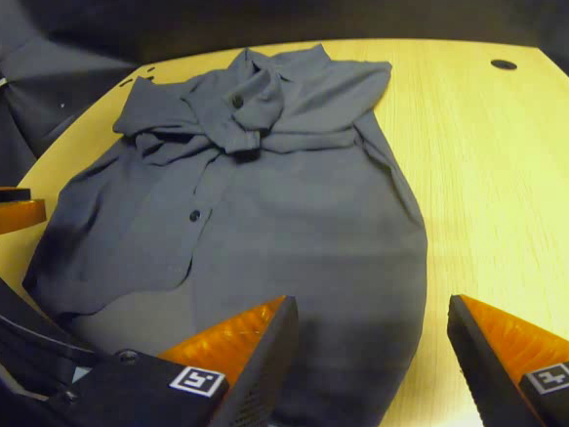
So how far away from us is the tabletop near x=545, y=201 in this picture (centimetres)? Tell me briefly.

About 22.0 centimeters from the camera.

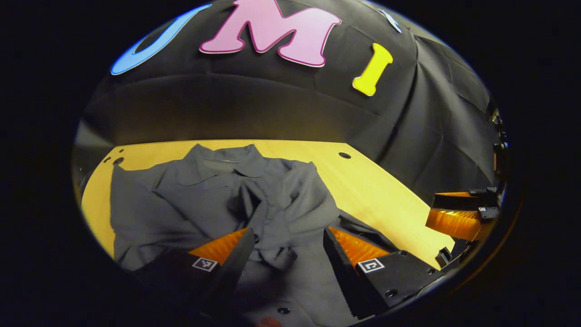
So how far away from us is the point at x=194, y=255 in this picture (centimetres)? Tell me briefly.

About 6.6 centimeters from the camera.

